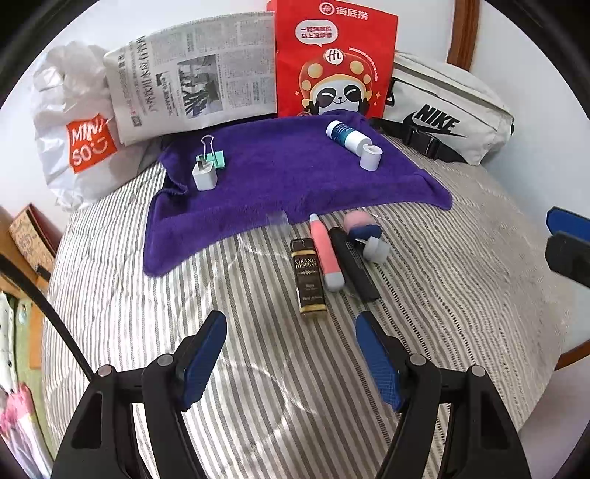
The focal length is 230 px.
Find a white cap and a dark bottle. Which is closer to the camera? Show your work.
White cap: pixel (370, 157), depth ≈ 28.1 cm
Dark bottle: pixel (308, 279), depth ≈ 19.5 cm
Depths: 19.5 < 28.1
Closer: dark bottle
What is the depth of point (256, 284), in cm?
20.4
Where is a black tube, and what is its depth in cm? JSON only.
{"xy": [351, 265], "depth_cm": 19.7}
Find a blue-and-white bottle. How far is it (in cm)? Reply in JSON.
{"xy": [346, 136], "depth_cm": 30.8}
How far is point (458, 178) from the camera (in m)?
0.319
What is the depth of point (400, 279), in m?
0.206
